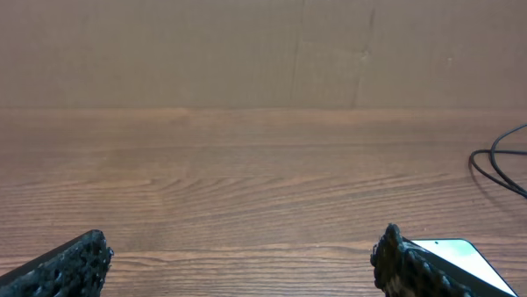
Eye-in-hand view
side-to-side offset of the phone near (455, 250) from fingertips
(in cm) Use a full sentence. To line the gripper up with the phone near (455, 250), it needs to move 21.8 cm to the right.
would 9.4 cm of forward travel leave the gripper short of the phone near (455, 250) yes
